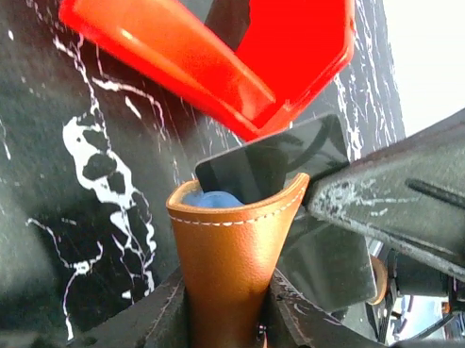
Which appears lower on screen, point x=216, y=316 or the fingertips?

Point x=216, y=316 is lower in the frame.

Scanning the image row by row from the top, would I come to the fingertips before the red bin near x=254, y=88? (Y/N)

N.

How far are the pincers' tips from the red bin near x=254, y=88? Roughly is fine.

Close to 0.09 metres.

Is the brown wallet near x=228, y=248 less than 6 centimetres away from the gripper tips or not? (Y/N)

Y.

